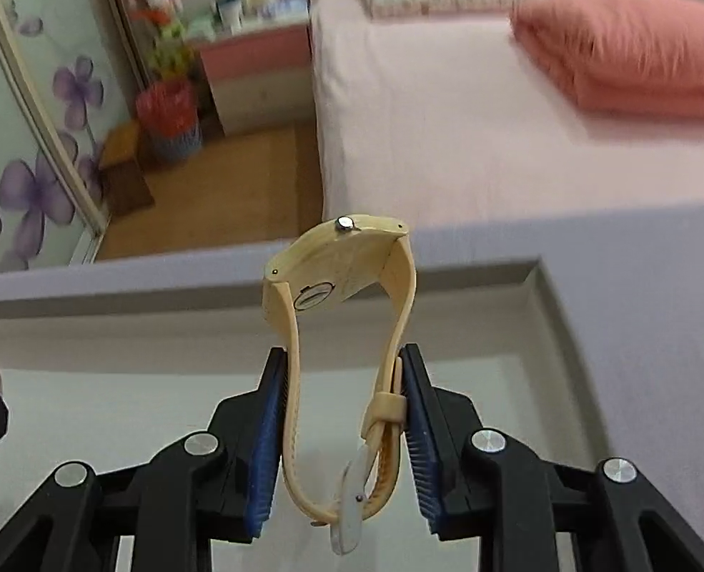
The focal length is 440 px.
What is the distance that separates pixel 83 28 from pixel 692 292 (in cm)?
196.7

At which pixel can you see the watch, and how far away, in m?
(339, 342), 0.195 m

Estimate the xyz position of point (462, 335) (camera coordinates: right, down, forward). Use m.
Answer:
(0.049, 0.022, 0.192)

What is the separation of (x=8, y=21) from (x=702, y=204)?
1601 mm

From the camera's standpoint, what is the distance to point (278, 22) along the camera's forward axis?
1.46m

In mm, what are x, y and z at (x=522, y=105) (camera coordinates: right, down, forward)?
(395, -408, 902)

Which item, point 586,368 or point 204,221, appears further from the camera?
point 204,221

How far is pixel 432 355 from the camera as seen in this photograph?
0.19 m

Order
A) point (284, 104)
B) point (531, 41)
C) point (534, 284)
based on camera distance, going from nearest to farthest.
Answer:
point (534, 284) → point (531, 41) → point (284, 104)

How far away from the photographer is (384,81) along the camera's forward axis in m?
1.03

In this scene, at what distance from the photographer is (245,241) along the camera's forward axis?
53.45 inches

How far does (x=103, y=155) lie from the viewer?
1.44 metres

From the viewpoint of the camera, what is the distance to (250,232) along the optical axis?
4.534ft

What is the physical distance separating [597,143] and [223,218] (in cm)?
115.4

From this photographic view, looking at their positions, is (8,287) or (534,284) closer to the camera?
(534,284)

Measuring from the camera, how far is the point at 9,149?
981 millimetres

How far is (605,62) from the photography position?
73.5 centimetres

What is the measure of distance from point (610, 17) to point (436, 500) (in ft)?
3.57
